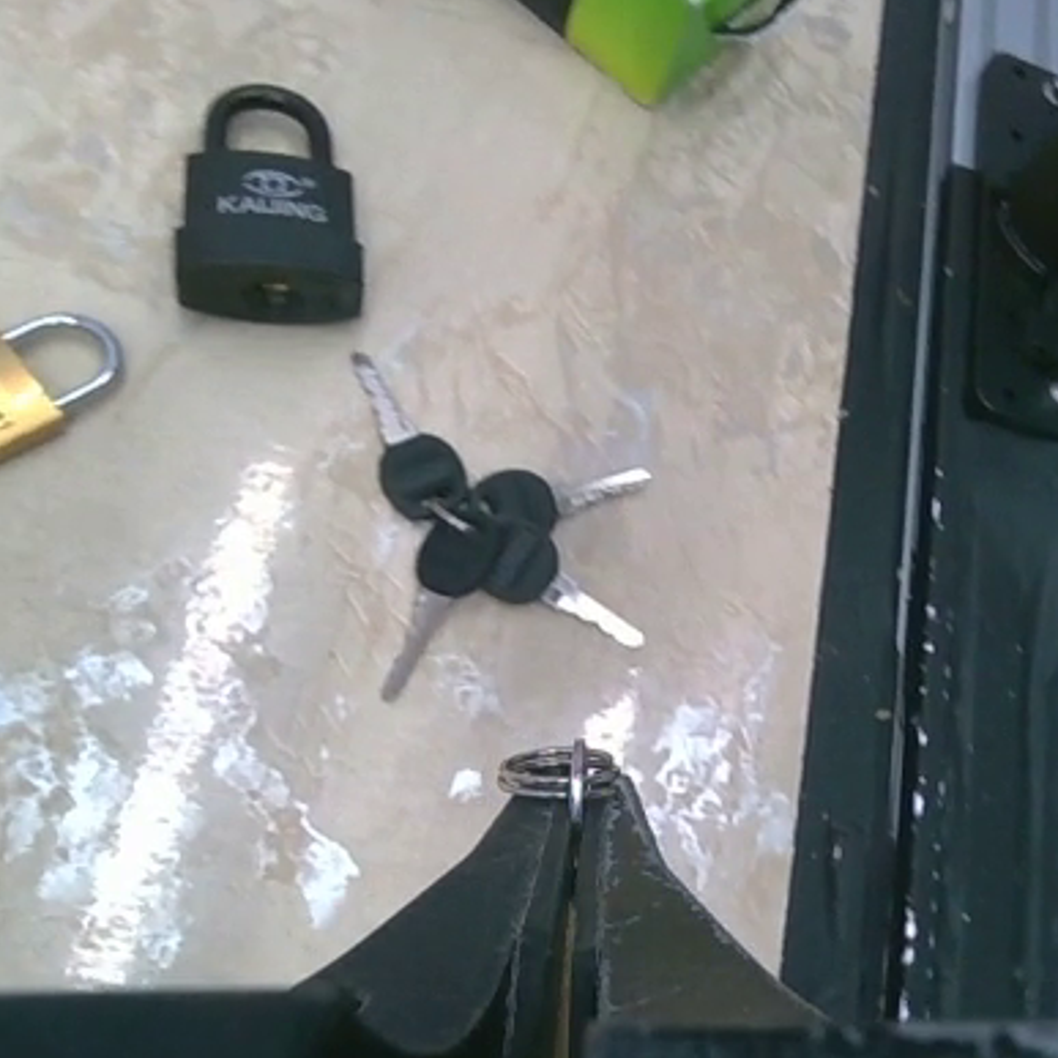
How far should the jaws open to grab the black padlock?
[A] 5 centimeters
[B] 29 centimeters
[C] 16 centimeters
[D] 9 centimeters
[A] 5 centimeters

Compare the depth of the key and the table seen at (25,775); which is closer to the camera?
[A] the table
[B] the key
[A] the table

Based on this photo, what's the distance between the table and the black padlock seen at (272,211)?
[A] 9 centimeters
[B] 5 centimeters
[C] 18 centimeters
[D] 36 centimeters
[C] 18 centimeters

